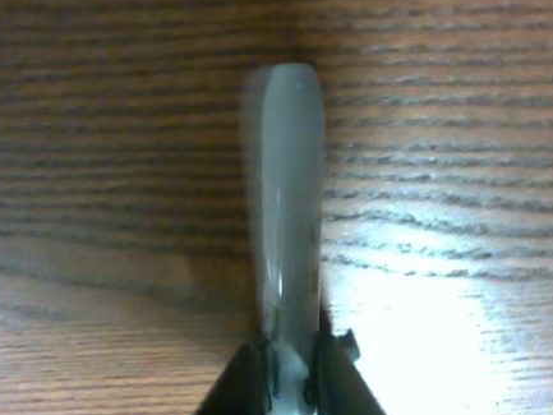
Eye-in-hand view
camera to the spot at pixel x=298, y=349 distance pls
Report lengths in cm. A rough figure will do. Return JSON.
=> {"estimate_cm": 9}
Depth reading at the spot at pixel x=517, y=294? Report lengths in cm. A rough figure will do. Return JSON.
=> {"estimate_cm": 9}
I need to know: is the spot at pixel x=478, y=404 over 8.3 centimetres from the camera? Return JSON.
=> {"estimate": true}
